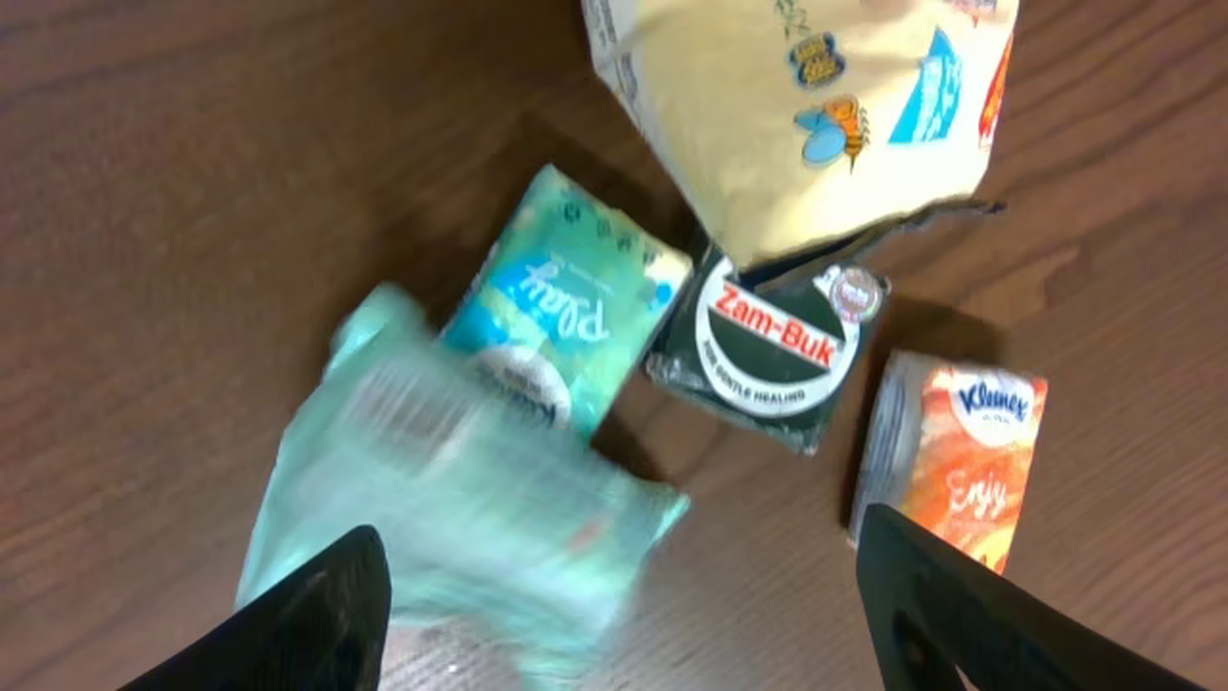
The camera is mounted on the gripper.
<question>Of the green packet located at <756, 352> and the orange packet located at <956, 411>, how many sit further right in the photo than the orange packet located at <956, 411>: one or none?</question>
<answer>none</answer>
<question>Suppose the orange packet located at <956, 411> gets nudged to the right in the picture; would it end up more centred?</question>
<answer>no</answer>
